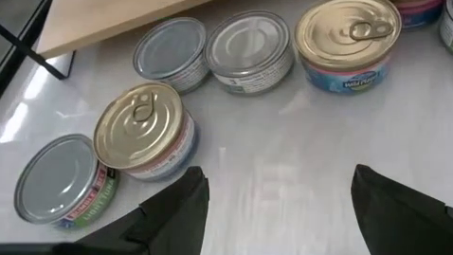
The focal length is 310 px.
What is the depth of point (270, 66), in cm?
28.1
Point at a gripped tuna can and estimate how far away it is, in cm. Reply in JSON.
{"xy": [249, 49], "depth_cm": 29.8}
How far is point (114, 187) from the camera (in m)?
0.294
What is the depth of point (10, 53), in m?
0.456
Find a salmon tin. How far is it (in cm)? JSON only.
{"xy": [146, 131], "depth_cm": 26.8}
